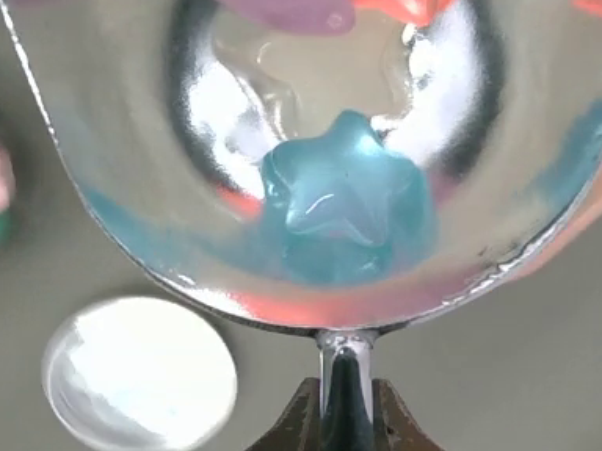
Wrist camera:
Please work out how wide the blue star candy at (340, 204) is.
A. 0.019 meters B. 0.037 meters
A
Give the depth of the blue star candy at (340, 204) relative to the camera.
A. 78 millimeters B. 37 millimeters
A
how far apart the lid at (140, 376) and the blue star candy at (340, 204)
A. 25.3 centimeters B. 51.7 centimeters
A
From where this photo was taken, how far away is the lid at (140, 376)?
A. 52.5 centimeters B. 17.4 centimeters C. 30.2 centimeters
C
